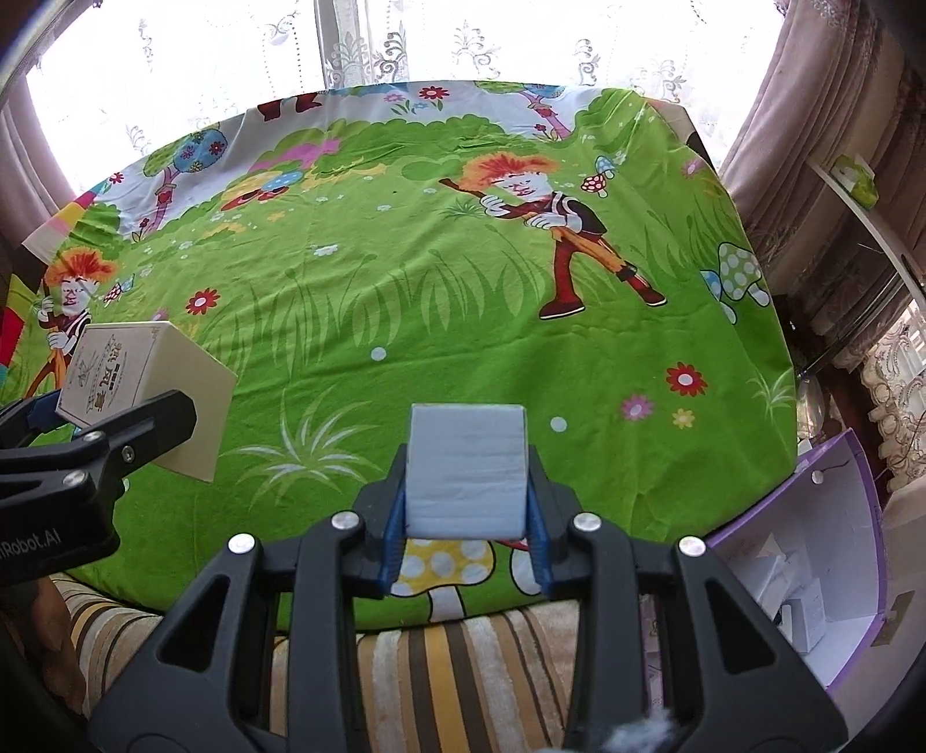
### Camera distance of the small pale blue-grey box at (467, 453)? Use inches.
Roughly 3.8 inches from the viewpoint.

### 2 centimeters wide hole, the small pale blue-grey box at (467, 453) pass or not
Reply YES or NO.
NO.

